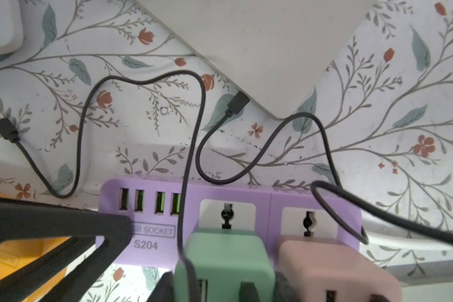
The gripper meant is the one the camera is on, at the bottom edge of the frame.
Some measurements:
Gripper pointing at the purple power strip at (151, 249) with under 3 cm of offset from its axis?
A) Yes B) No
B

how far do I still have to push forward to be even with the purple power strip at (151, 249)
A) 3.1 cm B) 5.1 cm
A

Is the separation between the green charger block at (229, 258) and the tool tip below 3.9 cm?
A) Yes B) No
A

